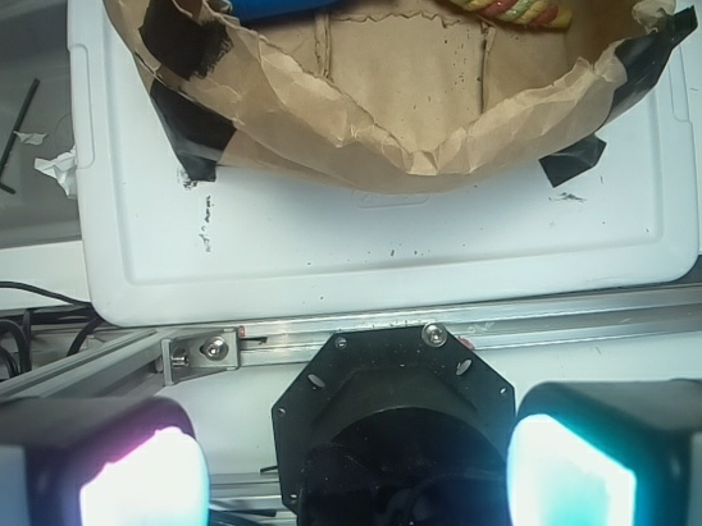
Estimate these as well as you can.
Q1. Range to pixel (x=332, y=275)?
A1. 27.9 cm

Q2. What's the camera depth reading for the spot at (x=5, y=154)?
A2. 31.3 cm

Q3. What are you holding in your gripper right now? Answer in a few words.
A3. Nothing at all.

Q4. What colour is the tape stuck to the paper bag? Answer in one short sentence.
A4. The tape is black.

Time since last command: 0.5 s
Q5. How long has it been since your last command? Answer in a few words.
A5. 0.5 s

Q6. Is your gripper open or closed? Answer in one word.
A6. Open

